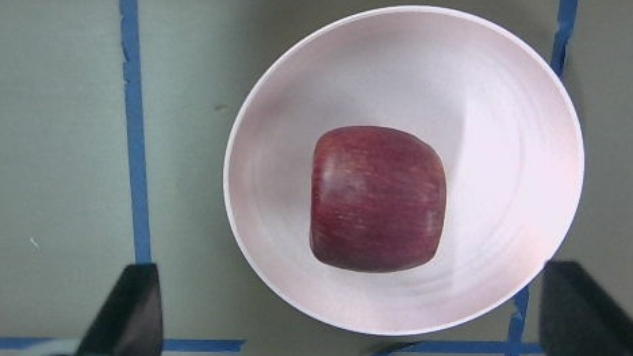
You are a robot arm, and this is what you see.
The dark red apple width? Report lengths in m. Digits only. -> 0.063
Judging from the image, how far is the dark red apple at pixel column 378, row 187 from the bowl at pixel column 441, row 75? Report lengths in m. Digits only. -> 0.087
How wide should I open the fingers to get around the bowl? Report lengths in m. Digits only. -> 0.194
What distance separates the dark red apple from the camera? Report lengths in m. Digits only. -> 0.295
